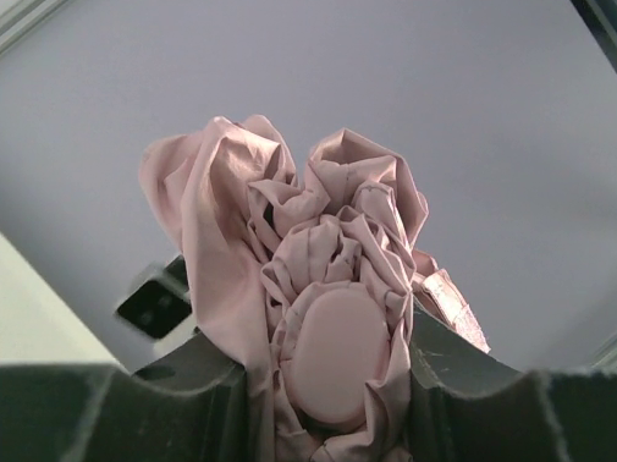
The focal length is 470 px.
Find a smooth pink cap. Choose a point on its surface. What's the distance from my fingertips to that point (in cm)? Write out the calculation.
Where the fingertips would meet: pixel (330, 275), depth ≈ 14.9 cm
Smooth pink cap: pixel (335, 350), depth ≈ 8.7 cm
Forward = object depth - fingertip depth = 8.7 - 14.9 = -6.2 cm
Right of the fingertips ≈ 0.2 cm
Down from the fingertips ≈ 0.6 cm
Straight-line distance = √(forward² + right² + down²) = √((-6.2)² + 0.2² + 0.6²) = 6.2 cm
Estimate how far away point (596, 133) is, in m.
0.813
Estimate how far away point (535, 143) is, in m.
0.802
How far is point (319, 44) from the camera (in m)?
0.752
